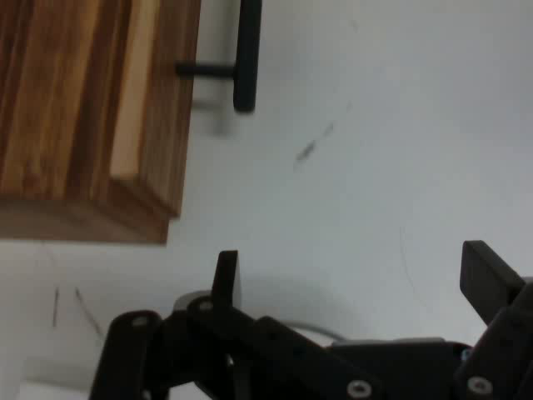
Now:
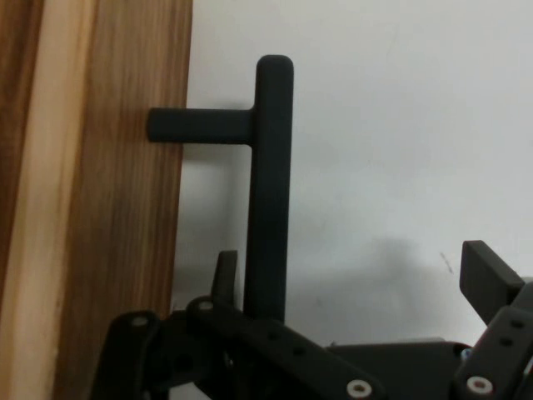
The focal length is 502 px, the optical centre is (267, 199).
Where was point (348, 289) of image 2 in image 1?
[299, 41]
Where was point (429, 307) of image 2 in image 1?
[342, 49]
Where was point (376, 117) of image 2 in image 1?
out of view
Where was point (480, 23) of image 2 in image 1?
out of view
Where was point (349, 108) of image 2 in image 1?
out of view
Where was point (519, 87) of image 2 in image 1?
out of view
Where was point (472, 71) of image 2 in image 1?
out of view
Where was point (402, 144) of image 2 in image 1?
out of view
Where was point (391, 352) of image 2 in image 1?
on the gripper
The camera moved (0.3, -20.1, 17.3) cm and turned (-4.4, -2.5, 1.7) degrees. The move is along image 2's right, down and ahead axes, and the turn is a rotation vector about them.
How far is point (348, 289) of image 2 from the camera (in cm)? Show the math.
Same point in image 1: (299, 41)
Lens distortion: small
Corrected for the turn = (299, 41) rotated by (4.4, 2.5, -1.7) degrees = (317, -4)
Parallax in y = -4 - 289 = -293 px
Pixels from centre = -4 - 199 = -203 px
Depth = (focal length · move down - pixels from centre · move ahead) / parallax = (502 · (-20.1) - (-203) · 17.3) / (-293) = (-10090.2 - (-3511.9)) / (-293) = -6578.3 / (-293) = 22.5 cm
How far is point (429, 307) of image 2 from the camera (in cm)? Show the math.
Same point in image 1: (342, 49)
Lens distortion: small
Corrected for the turn = (342, 49) rotated by (4.4, 2.5, -1.7) degrees = (362, 2)
Parallax in y = 2 - 307 = -305 px
Pixels from centre = 2 - 199 = -197 px
Depth = (focal length · move down - pixels from centre · move ahead) / parallax = (502 · (-20.1) - (-197) · 17.3) / (-305) = (-10090.2 - (-3408.1)) / (-305) = -6682.1 / (-305) = 21.9 cm
